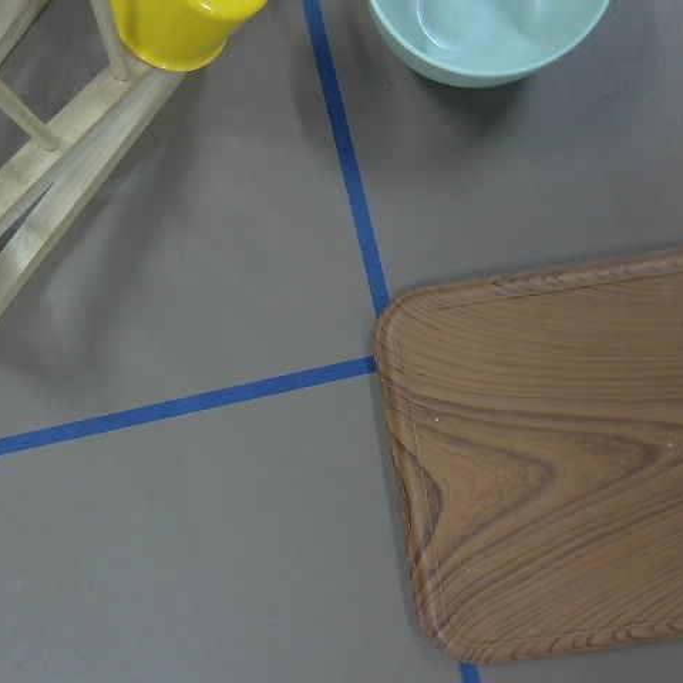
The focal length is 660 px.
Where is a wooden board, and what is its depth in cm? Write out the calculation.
Location: (558, 456)
Edges: (533, 272), (587, 651)
Size in the image = √((587 − 533)² + (651 − 272)²) = 383 px
Physical size ≈ 21.7 cm
Distance from the camera = focal length × physical size ÷ size in the image = 660 × 21.7 ÷ 383 = 37.4 cm
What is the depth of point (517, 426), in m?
0.380
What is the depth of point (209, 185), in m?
0.411
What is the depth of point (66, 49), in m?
0.423
